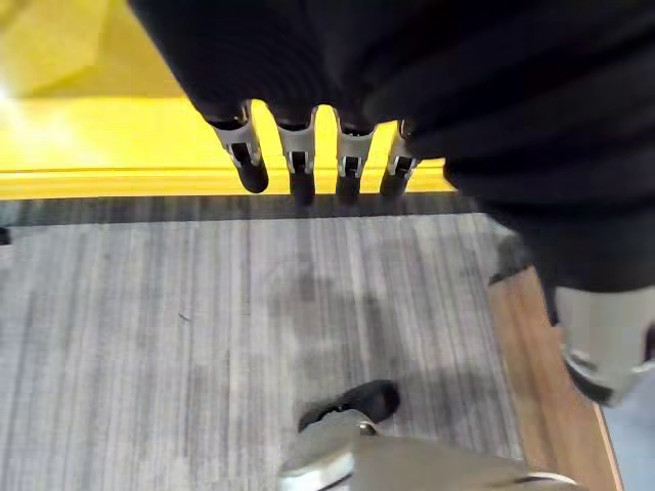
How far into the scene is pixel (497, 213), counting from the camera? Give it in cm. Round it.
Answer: 8cm.
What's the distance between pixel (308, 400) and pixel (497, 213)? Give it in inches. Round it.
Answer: Roughly 22in in a straight line.
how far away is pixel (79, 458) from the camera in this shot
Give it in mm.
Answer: Roughly 509mm.
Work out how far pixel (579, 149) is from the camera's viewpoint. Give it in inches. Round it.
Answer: 2in.
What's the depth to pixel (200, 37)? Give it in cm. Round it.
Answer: Its depth is about 6cm.
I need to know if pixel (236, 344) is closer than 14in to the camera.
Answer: No.
